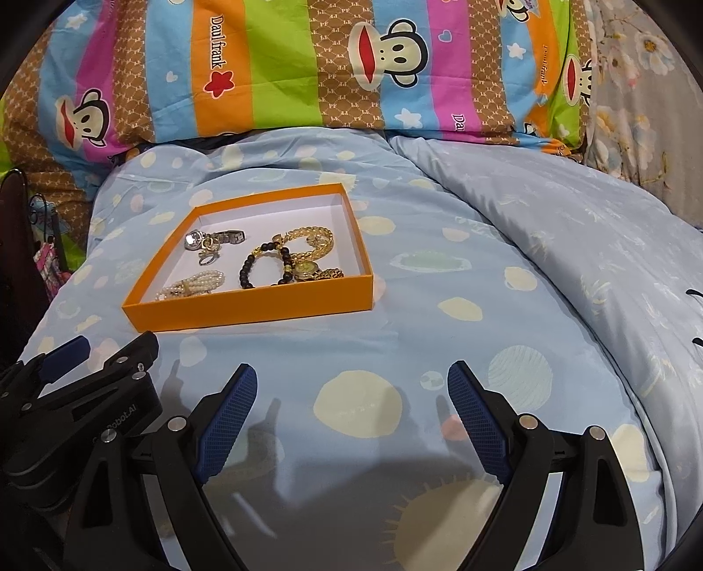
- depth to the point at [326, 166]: 43 centimetres
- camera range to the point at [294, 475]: 11 centimetres
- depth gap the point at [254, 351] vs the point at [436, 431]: 4 centimetres
